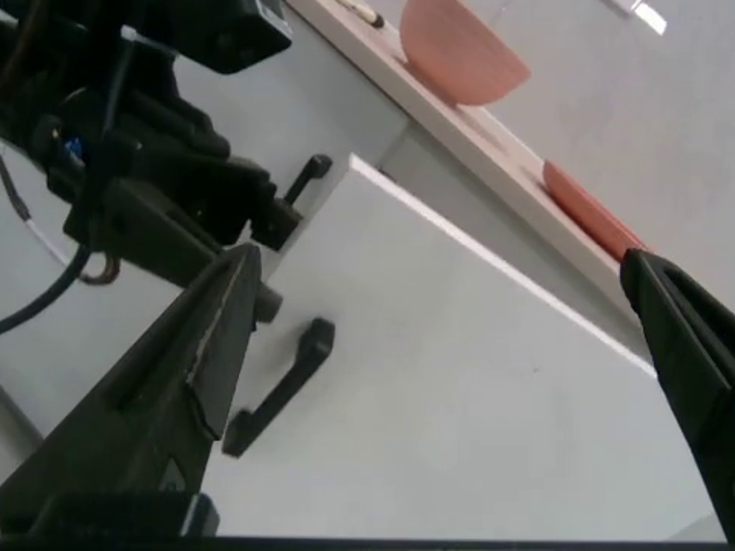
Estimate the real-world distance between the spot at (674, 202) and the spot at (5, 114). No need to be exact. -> 36 inches.
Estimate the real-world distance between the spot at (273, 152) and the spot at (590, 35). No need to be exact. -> 27 inches.
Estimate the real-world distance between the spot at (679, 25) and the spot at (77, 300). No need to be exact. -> 38 inches.
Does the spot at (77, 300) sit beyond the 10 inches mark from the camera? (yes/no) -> Yes.
